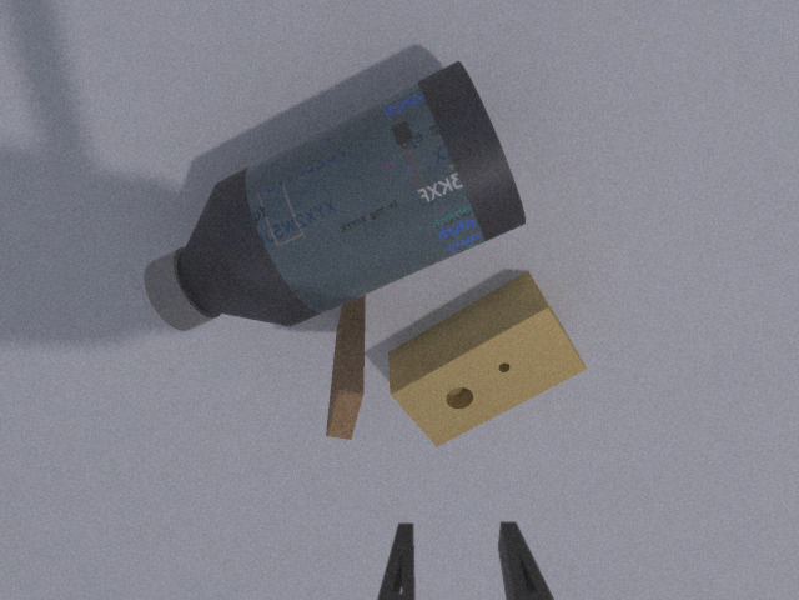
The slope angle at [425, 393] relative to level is 0°.
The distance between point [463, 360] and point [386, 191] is 9.3 cm.
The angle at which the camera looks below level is 60°.
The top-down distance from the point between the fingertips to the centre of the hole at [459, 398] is 5.1 cm.
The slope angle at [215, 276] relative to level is 36°.
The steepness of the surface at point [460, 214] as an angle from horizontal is 13°.
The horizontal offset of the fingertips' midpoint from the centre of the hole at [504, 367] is 4.9 cm.
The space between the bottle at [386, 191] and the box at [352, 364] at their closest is 1.2 cm.
